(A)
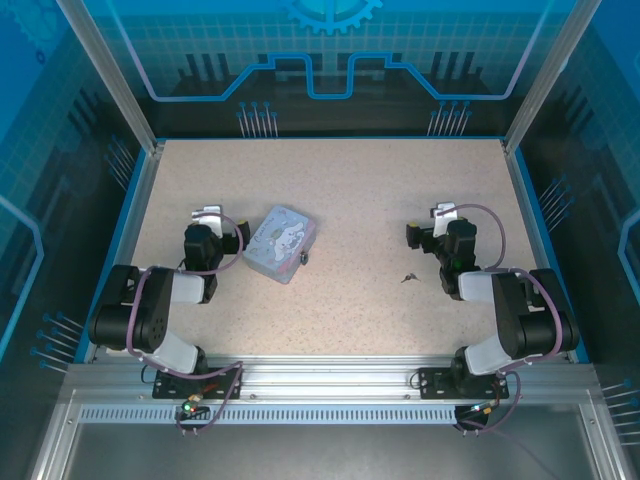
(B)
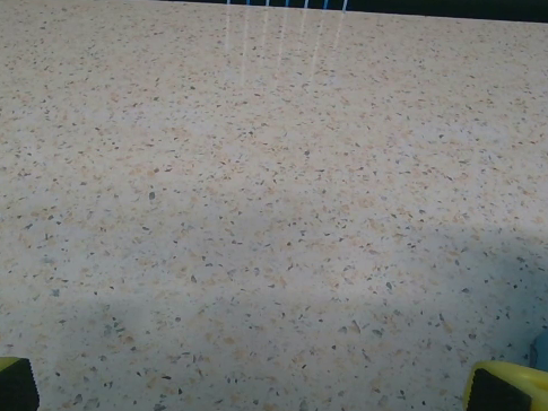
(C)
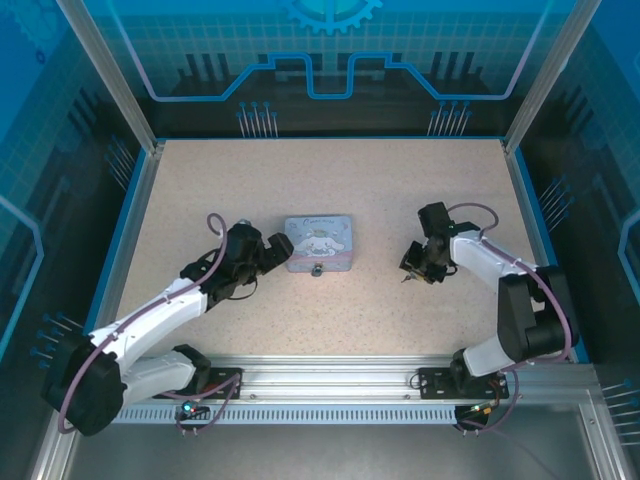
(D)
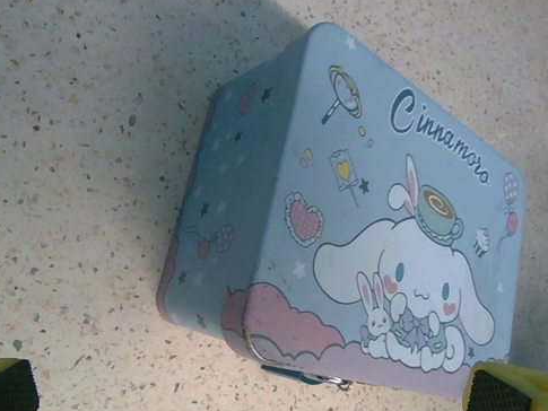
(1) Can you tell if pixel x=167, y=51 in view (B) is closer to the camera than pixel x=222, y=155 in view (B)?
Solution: Nope.
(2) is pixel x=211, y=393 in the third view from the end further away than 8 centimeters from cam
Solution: Yep.
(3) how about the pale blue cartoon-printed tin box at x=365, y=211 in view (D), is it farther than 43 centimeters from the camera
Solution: Nope.
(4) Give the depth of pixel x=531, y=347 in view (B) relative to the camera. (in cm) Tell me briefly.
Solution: 19.3 centimeters from the camera.
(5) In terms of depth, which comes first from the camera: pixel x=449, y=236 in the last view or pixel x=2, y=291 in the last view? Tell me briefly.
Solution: Pixel x=2, y=291 in the last view.
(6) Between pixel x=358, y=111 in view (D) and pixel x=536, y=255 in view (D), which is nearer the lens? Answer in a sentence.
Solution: Pixel x=358, y=111 in view (D) is closest.
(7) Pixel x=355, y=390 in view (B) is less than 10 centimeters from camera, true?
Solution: Nope.
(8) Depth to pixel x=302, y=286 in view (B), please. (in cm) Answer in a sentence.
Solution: It's 20.1 centimeters away.
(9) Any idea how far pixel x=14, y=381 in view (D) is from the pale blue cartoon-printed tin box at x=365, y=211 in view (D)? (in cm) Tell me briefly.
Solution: Just about 13.2 centimeters.
